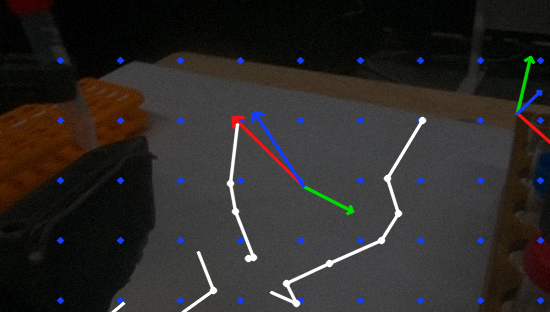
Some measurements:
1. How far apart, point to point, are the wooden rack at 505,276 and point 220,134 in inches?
approximately 13.7 in
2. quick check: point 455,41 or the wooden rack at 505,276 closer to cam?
the wooden rack at 505,276
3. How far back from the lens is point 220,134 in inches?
approximately 18.5 in
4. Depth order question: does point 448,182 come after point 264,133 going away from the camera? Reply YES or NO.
NO
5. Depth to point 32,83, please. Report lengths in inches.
approximately 9.6 in
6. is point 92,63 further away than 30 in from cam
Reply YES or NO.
YES
